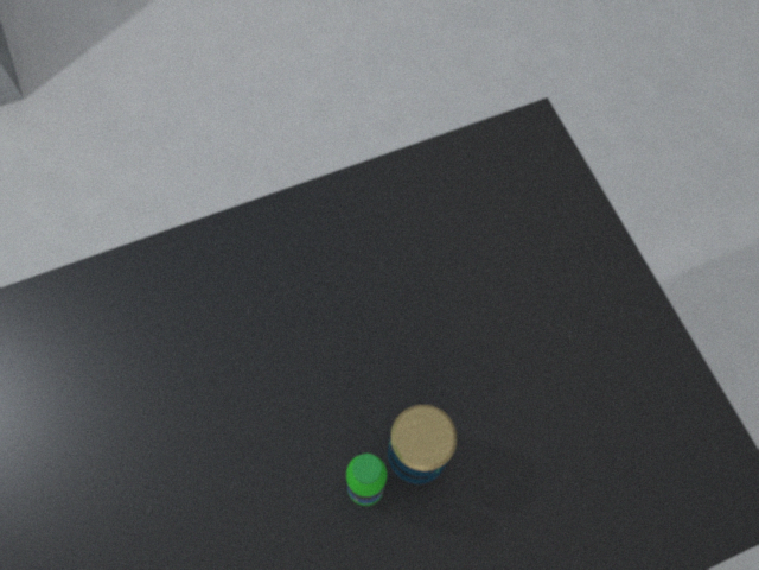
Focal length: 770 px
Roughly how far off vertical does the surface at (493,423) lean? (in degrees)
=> approx. 90°
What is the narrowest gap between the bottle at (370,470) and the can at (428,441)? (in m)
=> approx. 0.016 m
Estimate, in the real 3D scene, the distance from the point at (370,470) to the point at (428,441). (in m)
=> approx. 0.081 m
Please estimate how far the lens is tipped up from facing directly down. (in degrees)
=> approx. 23°
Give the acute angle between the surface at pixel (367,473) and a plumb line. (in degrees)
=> approx. 90°
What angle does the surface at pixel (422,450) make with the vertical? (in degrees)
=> approx. 90°
